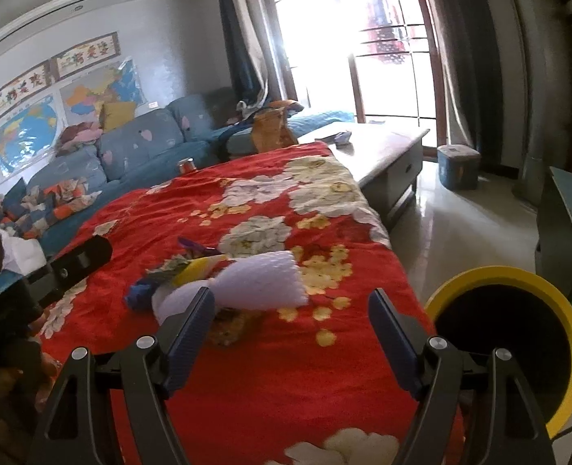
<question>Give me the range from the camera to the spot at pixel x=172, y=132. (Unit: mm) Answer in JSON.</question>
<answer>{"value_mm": 2392}</answer>
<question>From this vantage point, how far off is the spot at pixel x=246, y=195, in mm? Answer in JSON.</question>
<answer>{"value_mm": 495}</answer>
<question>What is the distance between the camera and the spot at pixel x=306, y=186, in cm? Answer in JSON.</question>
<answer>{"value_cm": 45.5}</answer>
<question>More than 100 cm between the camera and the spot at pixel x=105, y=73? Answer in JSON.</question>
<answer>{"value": true}</answer>
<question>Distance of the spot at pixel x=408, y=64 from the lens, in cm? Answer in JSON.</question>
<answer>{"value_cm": 161.1}</answer>
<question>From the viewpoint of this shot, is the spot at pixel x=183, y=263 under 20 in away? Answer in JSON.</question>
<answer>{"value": true}</answer>
